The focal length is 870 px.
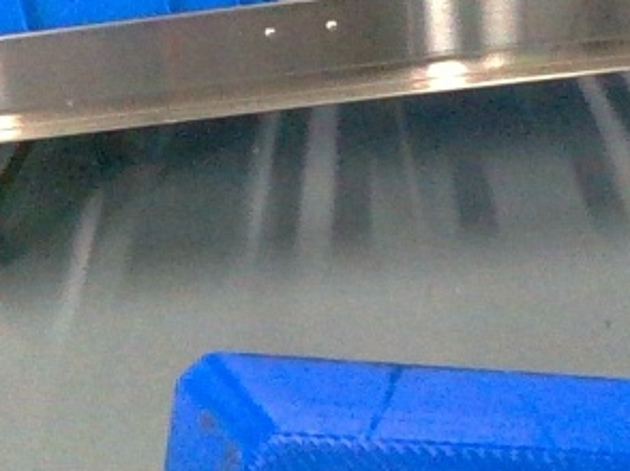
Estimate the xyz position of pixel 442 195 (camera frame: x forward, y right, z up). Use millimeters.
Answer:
(1214, 179, 54)

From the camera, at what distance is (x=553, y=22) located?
32.03 inches

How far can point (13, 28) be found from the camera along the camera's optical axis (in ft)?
2.819

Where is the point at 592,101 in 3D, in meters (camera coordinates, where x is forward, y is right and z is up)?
(1.376, 0.442, 0.212)

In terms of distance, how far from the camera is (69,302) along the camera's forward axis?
112.7 cm

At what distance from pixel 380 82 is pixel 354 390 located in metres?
0.798

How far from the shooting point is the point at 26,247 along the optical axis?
1259mm

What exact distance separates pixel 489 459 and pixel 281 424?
1.5 centimetres

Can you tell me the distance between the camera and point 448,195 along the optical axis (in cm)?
121.1

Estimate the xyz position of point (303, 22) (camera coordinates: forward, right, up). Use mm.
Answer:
(828, -11, 199)

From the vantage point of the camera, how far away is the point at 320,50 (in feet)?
2.754

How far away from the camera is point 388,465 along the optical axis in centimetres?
6.0

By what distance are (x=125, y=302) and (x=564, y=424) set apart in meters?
1.083

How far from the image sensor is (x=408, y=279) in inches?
42.14

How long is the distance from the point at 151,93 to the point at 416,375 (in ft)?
2.723

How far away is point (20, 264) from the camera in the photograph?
48.16 inches
